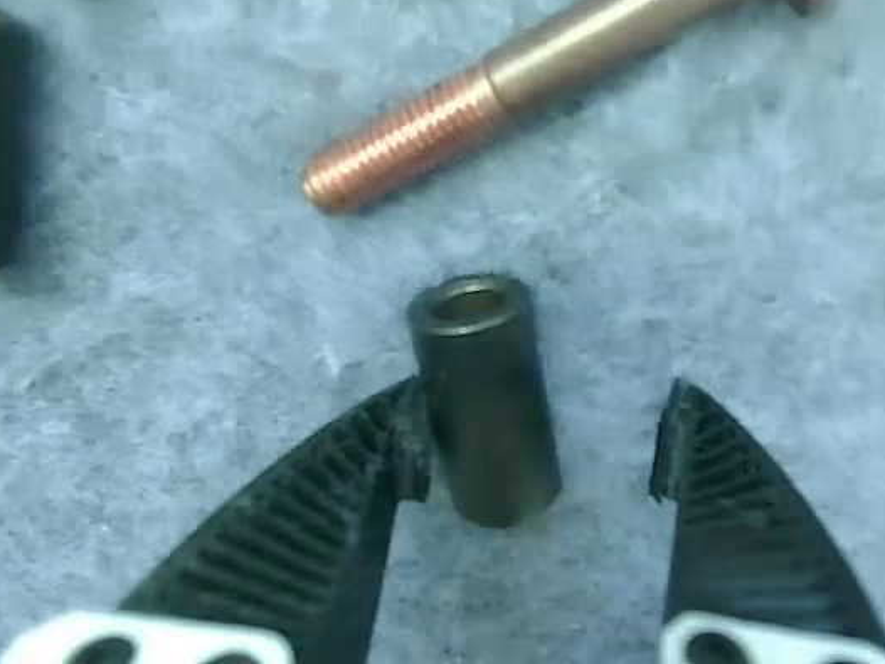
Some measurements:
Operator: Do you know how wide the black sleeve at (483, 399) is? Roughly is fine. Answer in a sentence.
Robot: My estimate is 17 millimetres.
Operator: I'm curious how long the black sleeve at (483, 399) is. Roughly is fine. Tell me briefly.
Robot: About 39 millimetres, I think.
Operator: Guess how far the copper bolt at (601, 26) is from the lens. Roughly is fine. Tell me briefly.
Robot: Maybe 91 millimetres.
